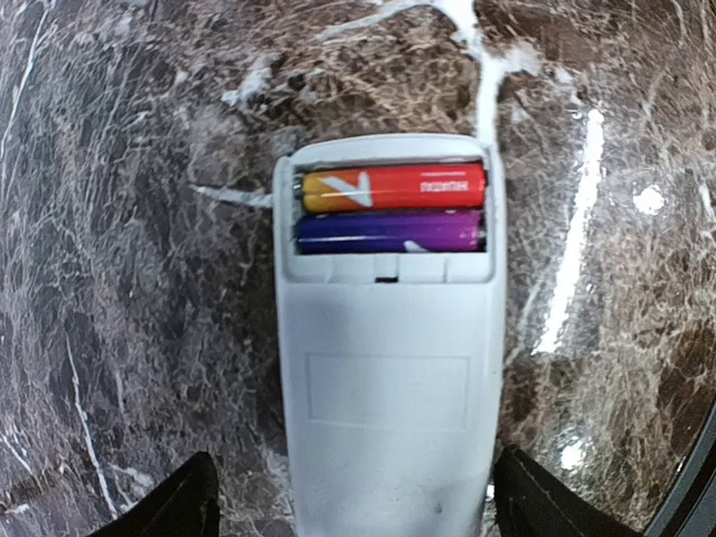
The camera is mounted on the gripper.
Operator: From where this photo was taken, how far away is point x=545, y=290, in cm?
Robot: approx. 9 centimeters
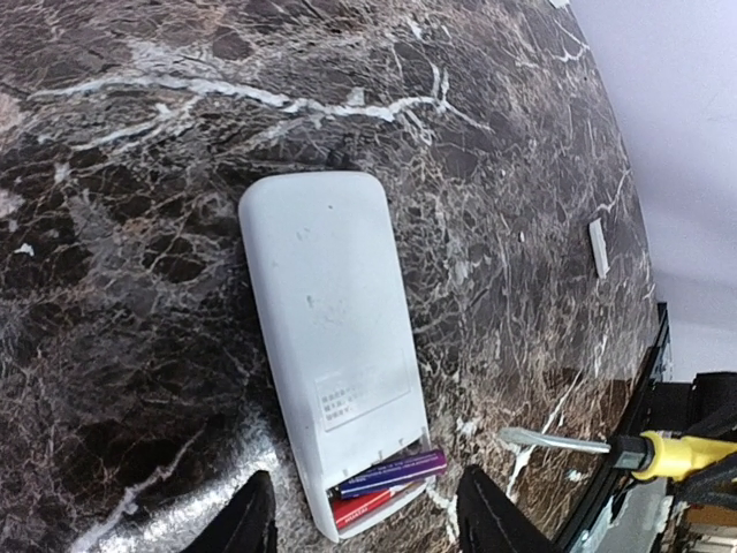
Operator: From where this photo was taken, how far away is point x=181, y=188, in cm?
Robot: approx. 12 centimeters
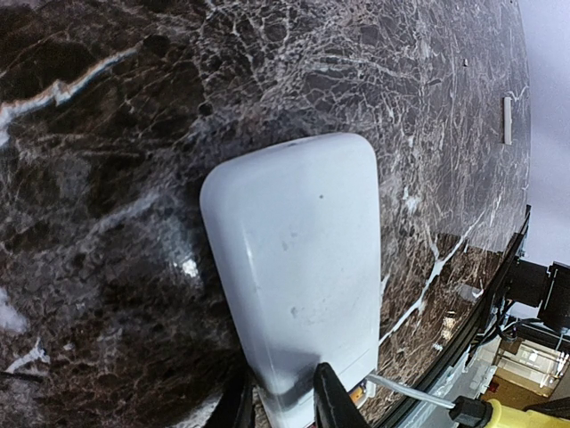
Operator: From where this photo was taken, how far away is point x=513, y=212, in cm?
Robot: approx. 33 centimeters
